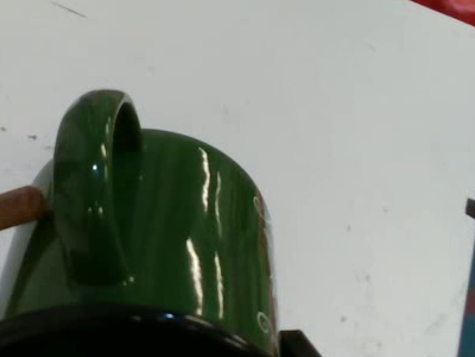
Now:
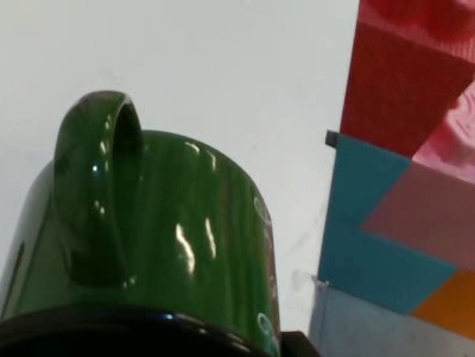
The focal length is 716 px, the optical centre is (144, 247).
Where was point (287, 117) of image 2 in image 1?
[423, 180]
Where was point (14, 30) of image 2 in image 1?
[127, 57]
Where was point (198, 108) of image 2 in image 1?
[323, 160]
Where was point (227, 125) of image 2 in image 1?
[354, 182]
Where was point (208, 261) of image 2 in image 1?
moved
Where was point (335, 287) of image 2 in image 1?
out of view
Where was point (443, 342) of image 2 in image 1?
out of view
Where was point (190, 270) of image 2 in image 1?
moved
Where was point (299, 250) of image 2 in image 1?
[436, 335]
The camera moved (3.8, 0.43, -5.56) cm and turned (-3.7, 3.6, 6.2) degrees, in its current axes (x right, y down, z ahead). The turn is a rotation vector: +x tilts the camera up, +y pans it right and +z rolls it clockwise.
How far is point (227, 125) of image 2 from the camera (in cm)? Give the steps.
Same point in image 1: (354, 182)
Lens distortion: small
With the camera's turn undone = (354, 182) rotated by (3.7, -3.6, -6.2) degrees = (297, 117)
Shift in x = 297 - 227 = 70 px
Pixels from centre = 297 - 144 = 153 px
Depth = (focal length * move right - pixels from centre * move ahead) / shift = (716 * 3.8 - 153 * (-5.56)) / 70 = (2720.8 - (-850.68)) / 70 = 3571.48 / 70 = 51.0 cm
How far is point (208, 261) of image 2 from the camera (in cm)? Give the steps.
Same point in image 1: it moved, so can't triangulate
Estimated depth: about 15.2 cm
